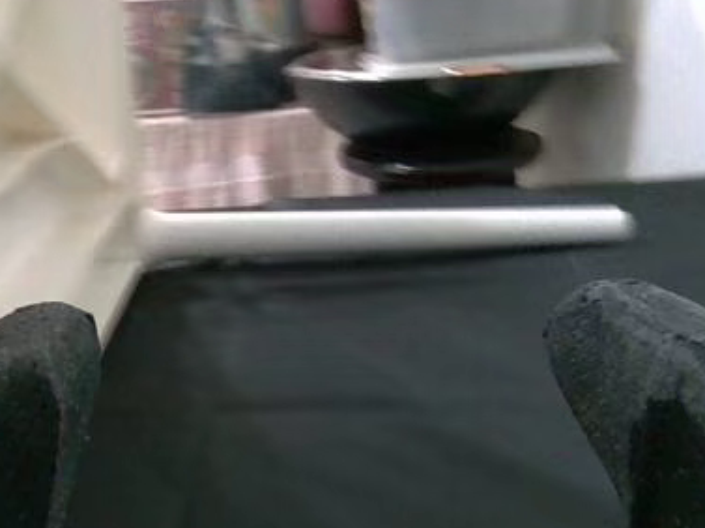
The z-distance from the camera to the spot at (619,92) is 0.972 m.
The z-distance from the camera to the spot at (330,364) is 0.414 m.
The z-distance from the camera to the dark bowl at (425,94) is 0.972 m.
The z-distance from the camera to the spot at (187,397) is 0.383 m.
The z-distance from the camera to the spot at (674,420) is 0.078 m.
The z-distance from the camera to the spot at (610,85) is 0.992 m.
